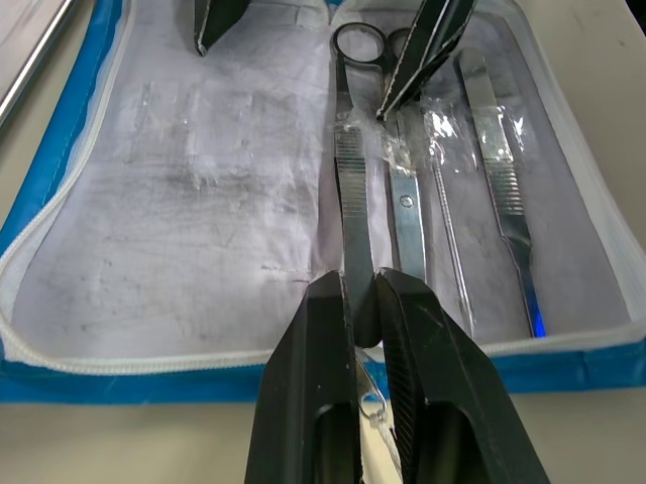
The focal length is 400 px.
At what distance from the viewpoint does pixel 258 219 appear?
124 mm

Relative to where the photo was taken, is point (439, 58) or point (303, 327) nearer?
point (303, 327)

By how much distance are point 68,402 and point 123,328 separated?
2.1cm

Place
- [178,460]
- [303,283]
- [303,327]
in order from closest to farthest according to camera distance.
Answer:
[303,327] → [178,460] → [303,283]

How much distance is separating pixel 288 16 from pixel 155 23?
0.177 feet

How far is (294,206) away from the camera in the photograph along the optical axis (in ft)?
0.419

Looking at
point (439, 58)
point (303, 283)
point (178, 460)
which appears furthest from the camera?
point (439, 58)

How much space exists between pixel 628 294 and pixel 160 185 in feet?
0.493

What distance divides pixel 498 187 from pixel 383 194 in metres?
0.042

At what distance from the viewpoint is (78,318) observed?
104 mm

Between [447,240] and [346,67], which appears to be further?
[346,67]

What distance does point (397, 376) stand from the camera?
0.073 metres

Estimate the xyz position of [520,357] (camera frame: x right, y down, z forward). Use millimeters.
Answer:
(54, 32, 107)

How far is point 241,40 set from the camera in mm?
159

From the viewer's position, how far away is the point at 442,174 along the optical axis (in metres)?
0.139

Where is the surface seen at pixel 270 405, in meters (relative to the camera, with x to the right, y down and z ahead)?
(-0.008, 0.026, 0.061)

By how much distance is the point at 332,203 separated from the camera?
0.128 meters

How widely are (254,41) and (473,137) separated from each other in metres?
0.095

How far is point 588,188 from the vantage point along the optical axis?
0.138m

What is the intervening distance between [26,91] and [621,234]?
0.224m

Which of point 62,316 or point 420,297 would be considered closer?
point 420,297

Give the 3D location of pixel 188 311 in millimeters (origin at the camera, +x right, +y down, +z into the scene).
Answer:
(-37, 20, 108)

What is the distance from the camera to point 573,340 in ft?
0.358
